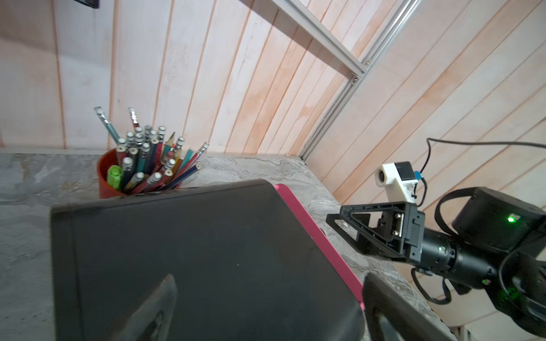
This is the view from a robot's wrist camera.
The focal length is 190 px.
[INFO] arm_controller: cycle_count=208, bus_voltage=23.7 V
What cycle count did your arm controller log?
208 cycles

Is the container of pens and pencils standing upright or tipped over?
Standing upright

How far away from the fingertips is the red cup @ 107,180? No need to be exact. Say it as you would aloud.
Twenty-one centimetres

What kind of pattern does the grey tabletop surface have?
Marble-like veining

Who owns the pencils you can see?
I can't tell from the photo who owns the pencils.

